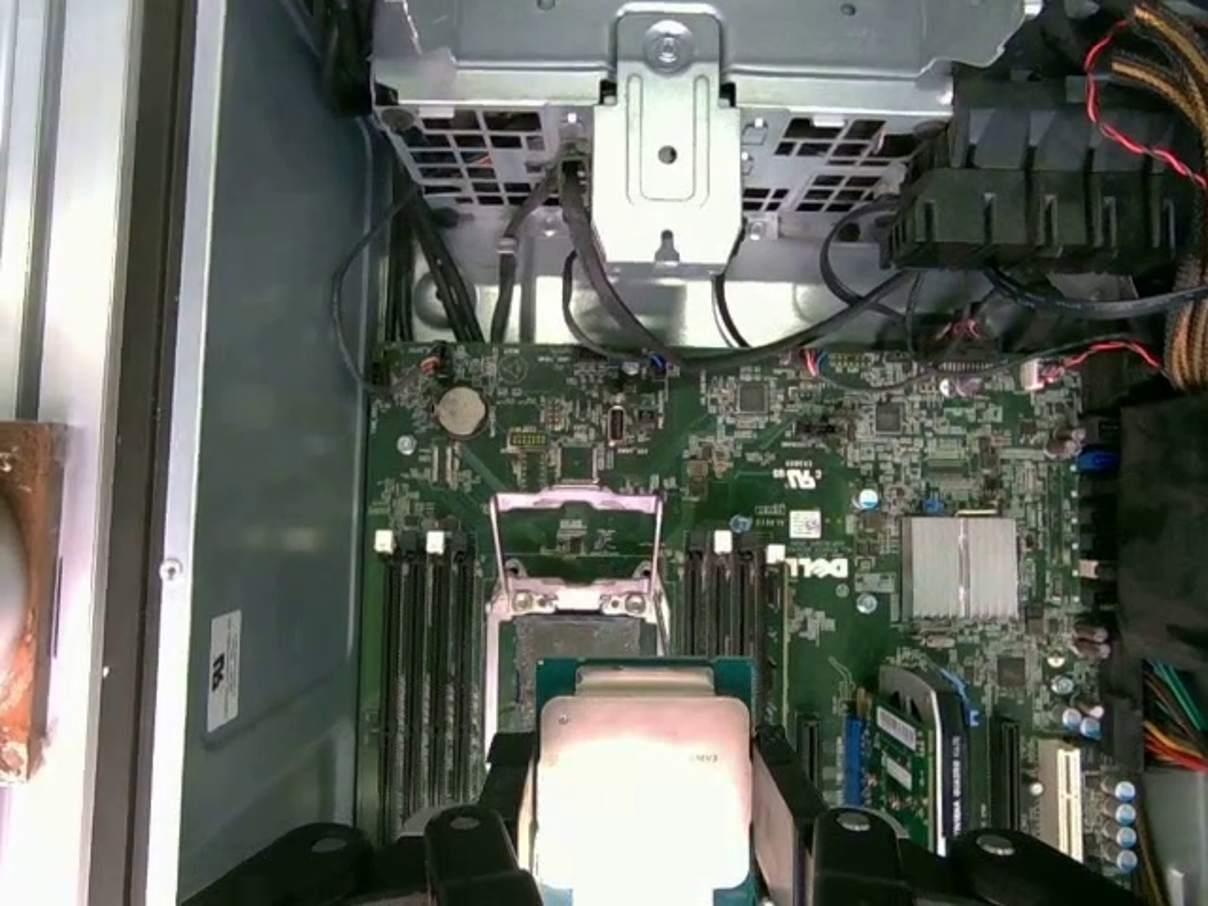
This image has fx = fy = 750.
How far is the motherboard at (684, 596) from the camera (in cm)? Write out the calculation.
Actual size ~ 30.2 cm
Edge pixels: (364, 580), (1084, 617)
Size in the image = sqrt((1084 - 364)**2 + (617 - 580)**2) = 721 px
Depth = focal length * actual size / size in the image = 750 * 30.2 / 721 = 31.4 cm
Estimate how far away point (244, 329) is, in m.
0.210
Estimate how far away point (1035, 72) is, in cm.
24.8
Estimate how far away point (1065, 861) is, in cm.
9.9
